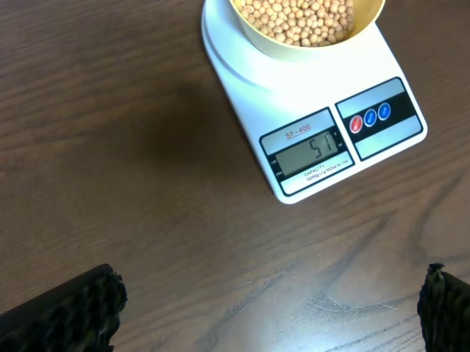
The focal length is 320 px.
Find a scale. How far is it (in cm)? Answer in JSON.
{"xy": [328, 111], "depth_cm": 27.3}
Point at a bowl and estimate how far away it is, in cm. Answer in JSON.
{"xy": [258, 38], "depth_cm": 22.9}
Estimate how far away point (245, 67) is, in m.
0.26
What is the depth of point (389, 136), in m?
0.28
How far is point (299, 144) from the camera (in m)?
0.27
